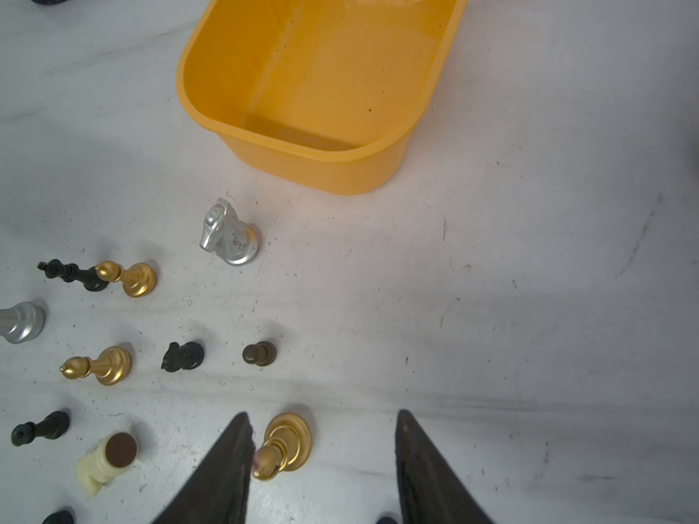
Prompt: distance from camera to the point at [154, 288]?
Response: 8.5 in or so.

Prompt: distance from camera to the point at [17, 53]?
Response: 12.0 in or so.

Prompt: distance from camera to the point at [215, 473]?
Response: 2.6 in or so.

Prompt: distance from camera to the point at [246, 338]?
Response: 7.8 in or so.

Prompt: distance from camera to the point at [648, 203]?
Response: 8.0 in or so.

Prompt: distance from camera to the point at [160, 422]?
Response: 7.4 in or so.

